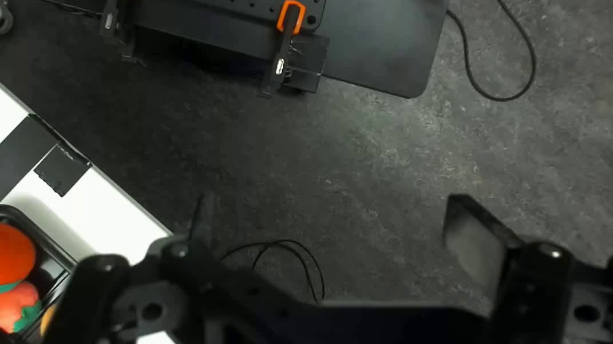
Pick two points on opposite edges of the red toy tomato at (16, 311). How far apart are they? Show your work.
Real size ≈ 4.6 cm
Edge pixels: (7, 292), (25, 327)
Apparent size = √((25 - 7)² + (327 - 292)²) = 39 px
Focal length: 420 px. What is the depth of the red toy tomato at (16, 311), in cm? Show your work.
Depth = focal length · real size / apparent size = 420 · 4.6 / 39 = 49.5 cm
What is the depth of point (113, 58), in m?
1.337
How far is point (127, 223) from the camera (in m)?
0.530
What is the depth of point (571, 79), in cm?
135.1
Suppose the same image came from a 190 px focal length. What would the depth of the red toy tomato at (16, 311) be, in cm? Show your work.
Depth = focal length · real size / apparent size = 190 · 4.6 / 39 = 22.4 cm
